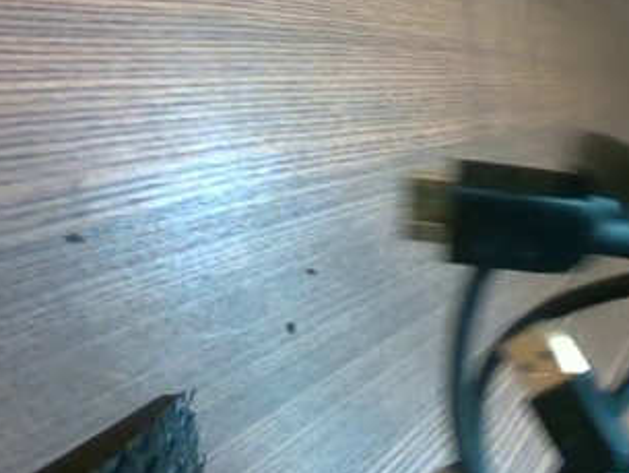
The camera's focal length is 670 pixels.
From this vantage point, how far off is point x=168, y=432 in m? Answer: ~0.095 meters.
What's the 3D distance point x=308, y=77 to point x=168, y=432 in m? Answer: ~0.198 meters.
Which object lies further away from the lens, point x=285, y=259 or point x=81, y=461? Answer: Point x=285, y=259.
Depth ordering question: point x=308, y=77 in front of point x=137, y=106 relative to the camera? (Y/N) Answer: N.
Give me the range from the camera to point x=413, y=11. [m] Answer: ~0.336 meters.
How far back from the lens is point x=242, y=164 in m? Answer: ~0.243 meters.
